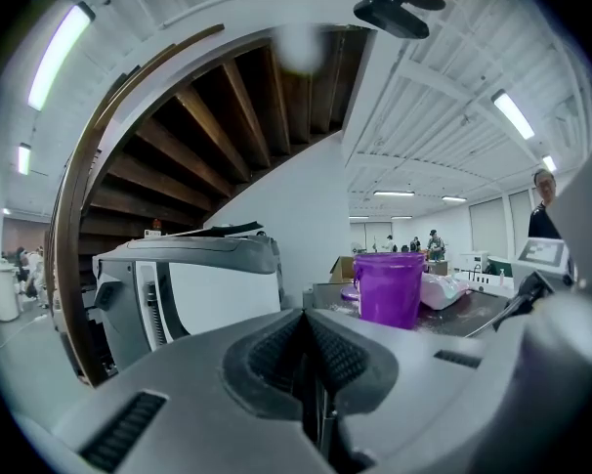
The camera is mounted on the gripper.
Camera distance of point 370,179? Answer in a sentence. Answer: I'd estimate 313 cm.
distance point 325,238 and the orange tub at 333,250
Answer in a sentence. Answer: This image doesn't seem to have an orange tub in it.
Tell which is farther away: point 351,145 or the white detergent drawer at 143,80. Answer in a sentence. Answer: I can't tell, because I don't see any white detergent drawer.
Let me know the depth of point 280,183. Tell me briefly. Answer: 162 cm.
